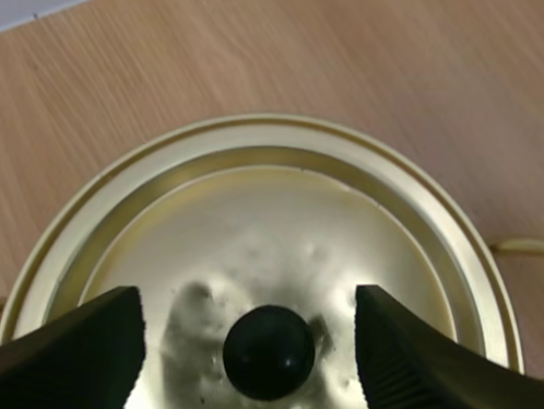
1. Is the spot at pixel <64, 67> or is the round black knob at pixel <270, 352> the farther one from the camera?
The spot at pixel <64, 67>.
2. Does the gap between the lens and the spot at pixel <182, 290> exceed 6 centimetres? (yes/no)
Yes.
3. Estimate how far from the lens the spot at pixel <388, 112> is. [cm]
24.7 centimetres.
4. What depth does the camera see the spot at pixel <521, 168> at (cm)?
23.6 centimetres.
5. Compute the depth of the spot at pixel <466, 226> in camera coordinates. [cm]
15.2 centimetres.
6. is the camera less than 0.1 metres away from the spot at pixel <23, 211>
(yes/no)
No.
